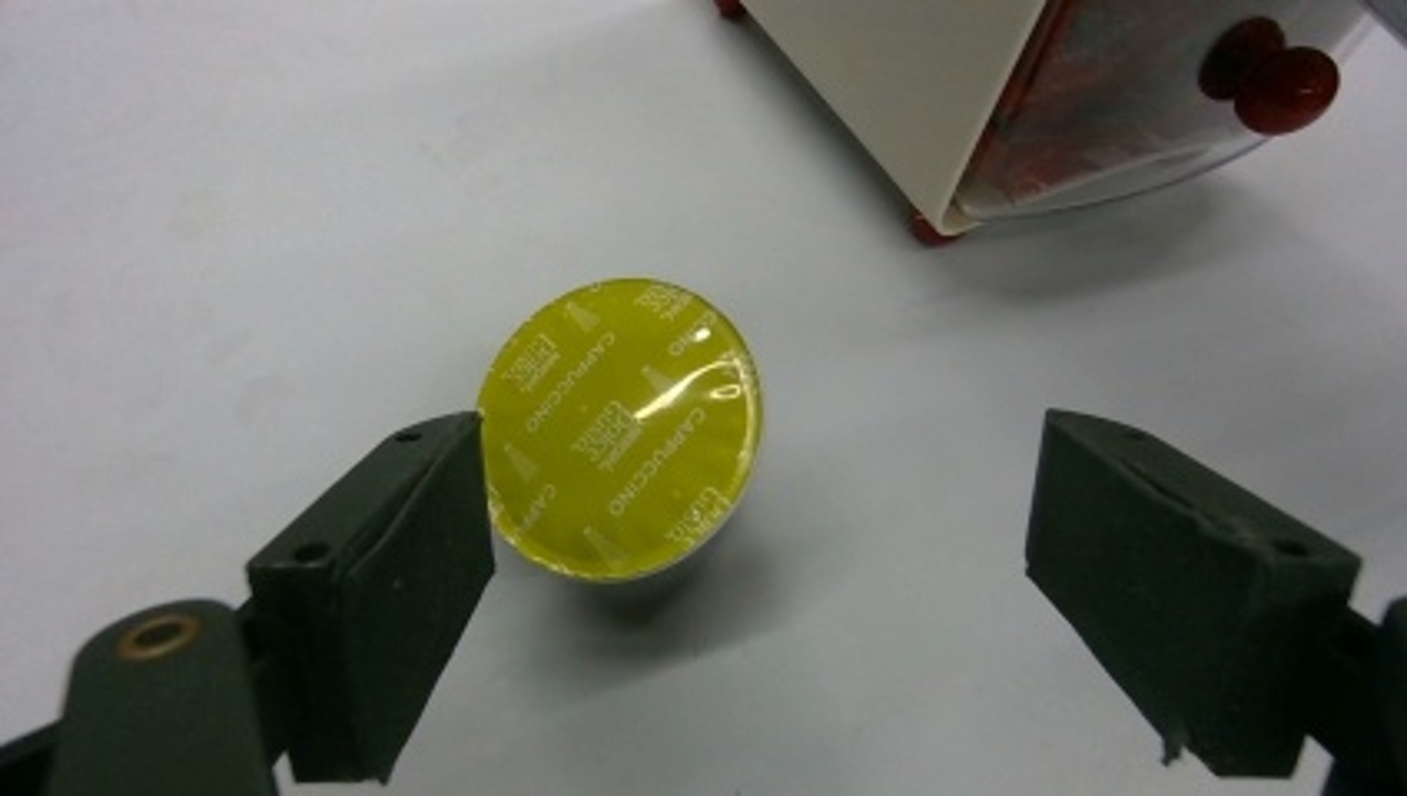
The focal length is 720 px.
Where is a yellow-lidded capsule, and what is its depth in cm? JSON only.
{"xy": [622, 429], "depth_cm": 12.1}
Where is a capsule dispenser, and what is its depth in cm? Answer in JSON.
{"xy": [930, 84], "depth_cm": 16.1}
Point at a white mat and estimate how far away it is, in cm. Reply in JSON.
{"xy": [217, 200], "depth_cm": 19.1}
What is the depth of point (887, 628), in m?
0.142
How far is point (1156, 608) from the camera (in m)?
0.072
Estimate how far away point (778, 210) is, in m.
0.204
